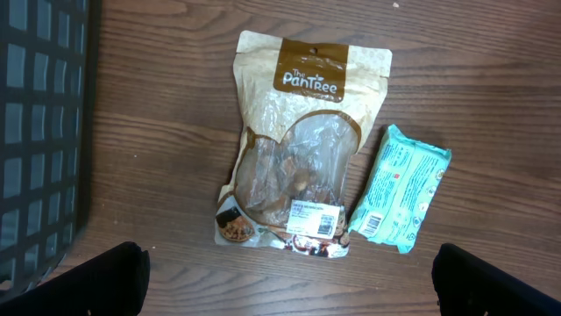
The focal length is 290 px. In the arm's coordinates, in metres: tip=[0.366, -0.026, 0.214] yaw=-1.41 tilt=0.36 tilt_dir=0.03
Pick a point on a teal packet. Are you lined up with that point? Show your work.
Teal packet: at (412, 162)
Where the gripper would land: (273, 173)
Gap right in the picture ~ 0.142 m
Gap up in the picture ~ 0.010 m
Picture right, in the arm's axes = (cos(yaw), sin(yaw)) = (cos(-1.41), sin(-1.41)) = (0.160, -0.987)
Picture up, in the arm's axes = (-sin(yaw), cos(yaw)) = (0.987, 0.160)
Move = gap right * picture right + gap up * picture up = 0.142 * (0.160, -0.987) + 0.010 * (0.987, 0.160) = (0.033, -0.139) m
Goal = tip + move = (0.366, -0.026) + (0.033, -0.139) = (0.399, -0.165) m
Length of the move = sqrt(0.033**2 + (-0.139)**2) = 0.143 m
Lined up (within 0.02 m)? 0.143 >= 0.02, so no
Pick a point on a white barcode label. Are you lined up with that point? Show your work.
White barcode label: at (371, 225)
Where the gripper would land: (273, 173)
Gap right in the picture ~ 0.104 m
Gap up in the picture ~ -0.057 m
Picture right, in the arm's axes = (cos(yaw), sin(yaw)) = (cos(-1.41), sin(-1.41)) = (0.160, -0.987)
Picture up, in the arm's axes = (-sin(yaw), cos(yaw)) = (0.987, 0.160)
Move = gap right * picture right + gap up * picture up = 0.104 * (0.160, -0.987) + (-0.057) * (0.987, 0.160) = (-0.040, -0.112) m
Goal = tip + move = (0.366, -0.026) + (-0.040, -0.112) = (0.326, -0.138) m
Length of the move = sqrt((-0.040)**2 + (-0.112)**2) = 0.119 m
Lined up (within 0.02 m)? 0.119 >= 0.02, so no
